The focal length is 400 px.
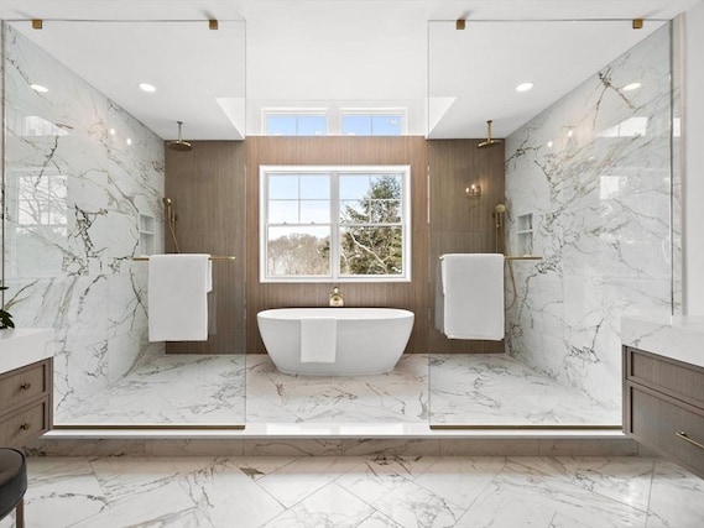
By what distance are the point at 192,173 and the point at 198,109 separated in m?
0.40

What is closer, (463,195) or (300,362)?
(463,195)

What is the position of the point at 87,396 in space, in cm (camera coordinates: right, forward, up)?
(-158, 232, -79)

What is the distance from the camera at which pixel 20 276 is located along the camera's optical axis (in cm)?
222

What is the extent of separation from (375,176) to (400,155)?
0.36 meters

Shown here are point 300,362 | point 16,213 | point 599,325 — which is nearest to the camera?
point 16,213

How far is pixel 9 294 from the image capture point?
221 centimetres

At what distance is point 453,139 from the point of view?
8.29 feet

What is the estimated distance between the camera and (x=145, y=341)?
233 centimetres

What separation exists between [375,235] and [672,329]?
2.98m

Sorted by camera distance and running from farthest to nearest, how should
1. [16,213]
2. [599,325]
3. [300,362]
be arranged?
[300,362], [599,325], [16,213]

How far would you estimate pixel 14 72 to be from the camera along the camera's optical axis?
2232 mm

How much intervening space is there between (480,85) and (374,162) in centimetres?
179

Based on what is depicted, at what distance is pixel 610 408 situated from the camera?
2513 millimetres

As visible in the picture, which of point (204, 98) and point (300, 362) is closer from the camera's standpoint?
point (204, 98)

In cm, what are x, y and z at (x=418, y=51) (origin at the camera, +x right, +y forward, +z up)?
(46, 280, 148)

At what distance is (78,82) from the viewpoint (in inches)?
90.2

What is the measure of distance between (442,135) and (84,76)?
2.20 metres

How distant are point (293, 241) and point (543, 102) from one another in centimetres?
267

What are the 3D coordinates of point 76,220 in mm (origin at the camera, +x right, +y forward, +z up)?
(-1612, 2263, 253)

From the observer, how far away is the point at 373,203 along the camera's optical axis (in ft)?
14.3

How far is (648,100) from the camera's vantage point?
8.08 feet
